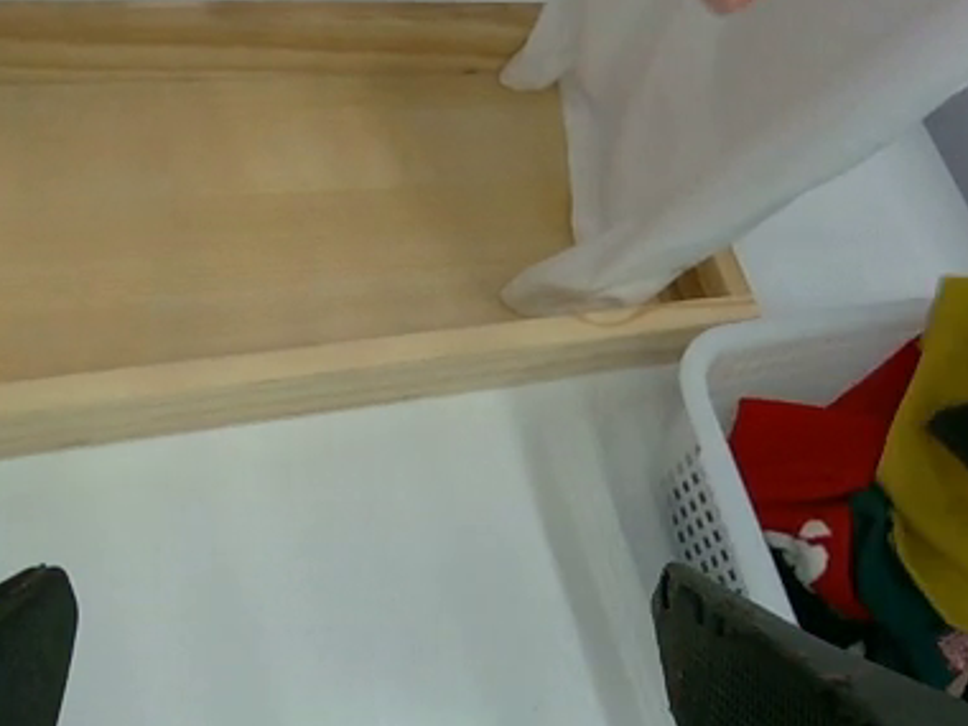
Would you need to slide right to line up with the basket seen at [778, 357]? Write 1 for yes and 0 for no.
1

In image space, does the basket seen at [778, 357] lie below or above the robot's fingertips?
above

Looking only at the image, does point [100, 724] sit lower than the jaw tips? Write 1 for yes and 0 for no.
1

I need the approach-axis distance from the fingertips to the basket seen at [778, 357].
about 298 mm

